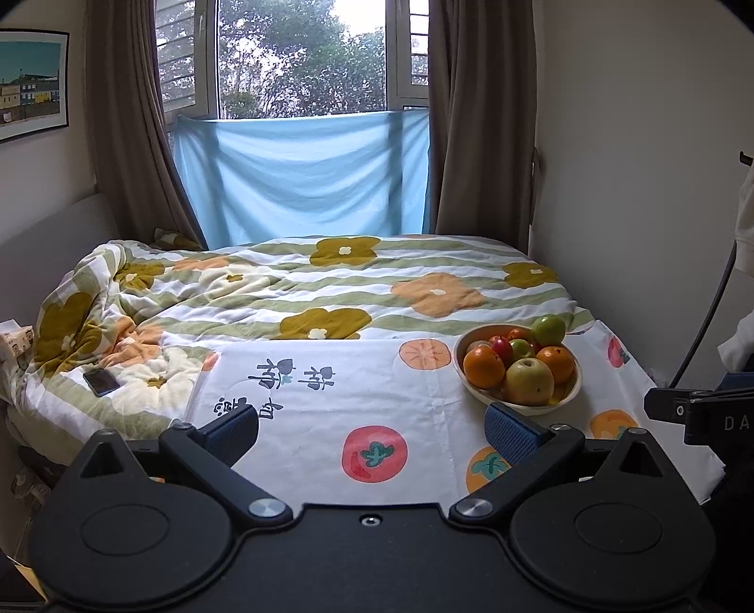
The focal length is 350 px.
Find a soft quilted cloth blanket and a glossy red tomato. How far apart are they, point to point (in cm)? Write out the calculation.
Soft quilted cloth blanket: pixel (145, 313), depth ~ 101.8 cm
Glossy red tomato: pixel (375, 452), depth ~ 39.6 cm
Difference across the image ~ 79.7 cm
Depth difference = 101.8 - 39.6 = 62.2 cm
Straight-line distance = sqrt(difference across the image**2 + depth difference**2) = sqrt(79.7**2 + 62.2**2) = 101.1 cm
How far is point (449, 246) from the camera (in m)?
1.403
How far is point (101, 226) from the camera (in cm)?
128.1
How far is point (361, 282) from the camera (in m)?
1.168
